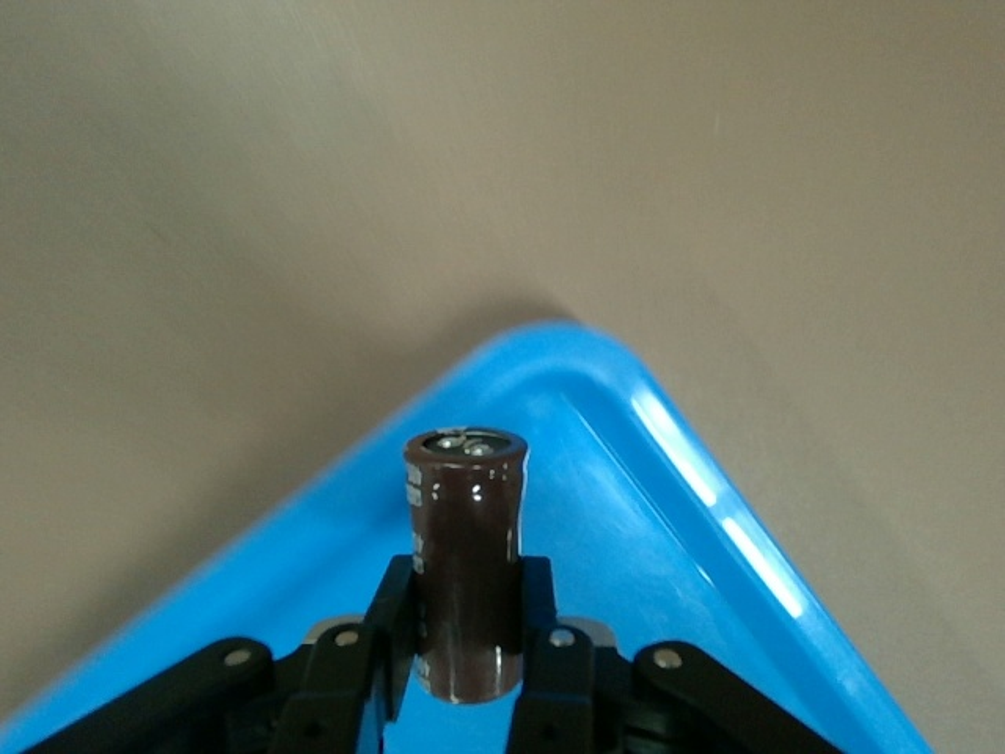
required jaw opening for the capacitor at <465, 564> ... 1.0 inches.
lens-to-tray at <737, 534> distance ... 7.5 inches.
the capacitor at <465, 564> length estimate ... 2.6 inches.
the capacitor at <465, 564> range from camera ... 5.3 inches.
